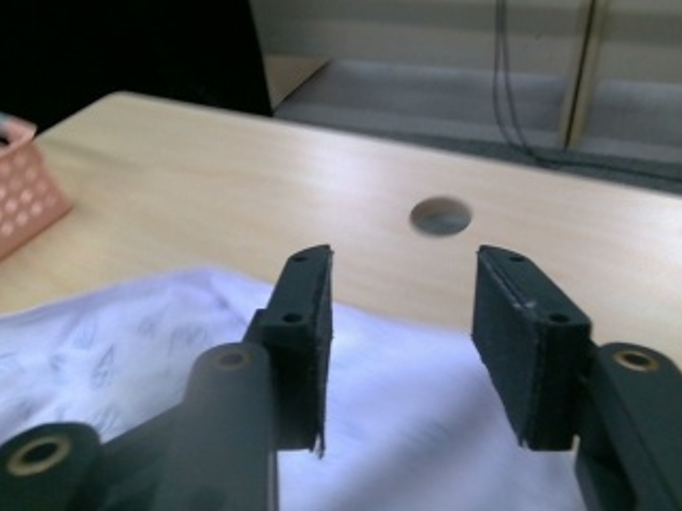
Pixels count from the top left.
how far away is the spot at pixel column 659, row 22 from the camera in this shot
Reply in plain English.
The camera is 109.4 cm from the spot at pixel column 659, row 22.

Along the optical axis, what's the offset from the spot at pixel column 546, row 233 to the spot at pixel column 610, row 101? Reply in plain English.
Just about 118.4 cm.

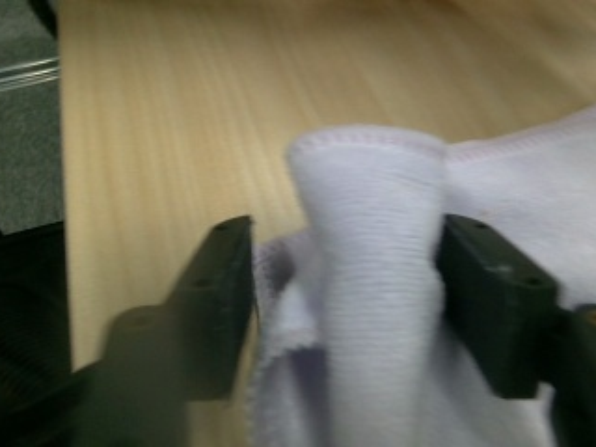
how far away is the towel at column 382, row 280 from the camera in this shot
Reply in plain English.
The camera is 8.4 cm from the towel at column 382, row 280.

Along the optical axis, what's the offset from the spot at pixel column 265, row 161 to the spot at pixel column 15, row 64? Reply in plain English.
Just about 102.2 cm.

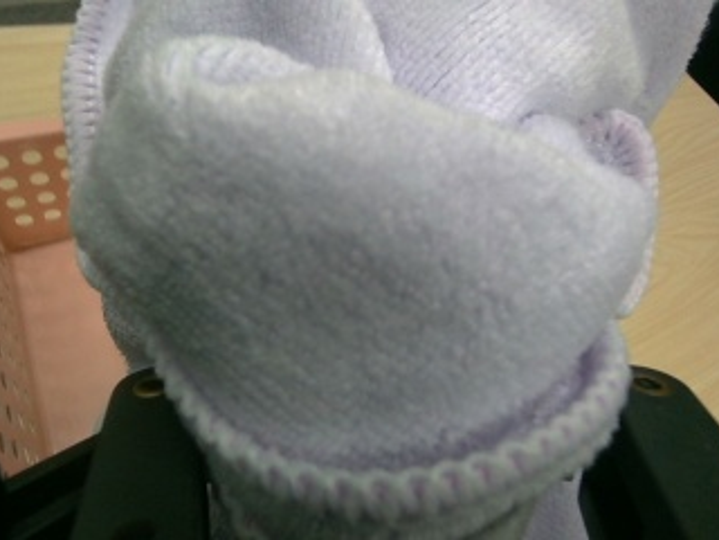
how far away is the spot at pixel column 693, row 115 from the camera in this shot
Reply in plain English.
The camera is 61.6 cm from the spot at pixel column 693, row 115.

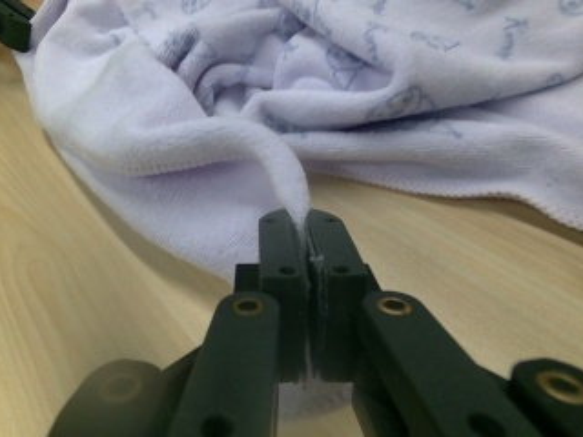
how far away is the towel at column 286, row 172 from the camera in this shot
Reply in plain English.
The camera is 13.1 cm from the towel at column 286, row 172.

